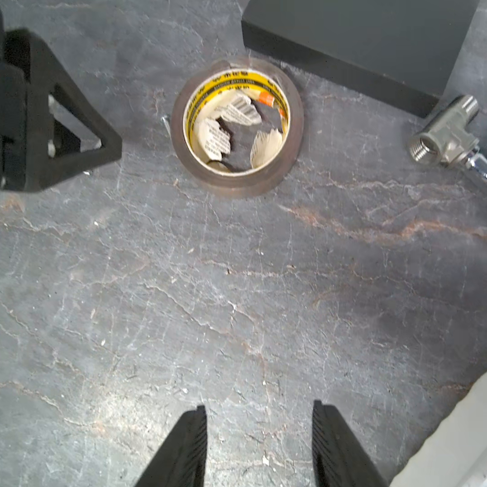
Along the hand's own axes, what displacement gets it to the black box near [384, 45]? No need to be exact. 9 cm right / 12 cm up / 21 cm forward.
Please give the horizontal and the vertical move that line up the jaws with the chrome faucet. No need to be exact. 13 cm right / 6 cm up.
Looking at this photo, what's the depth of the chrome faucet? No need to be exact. 21 cm.
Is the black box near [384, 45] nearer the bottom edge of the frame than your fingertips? No.
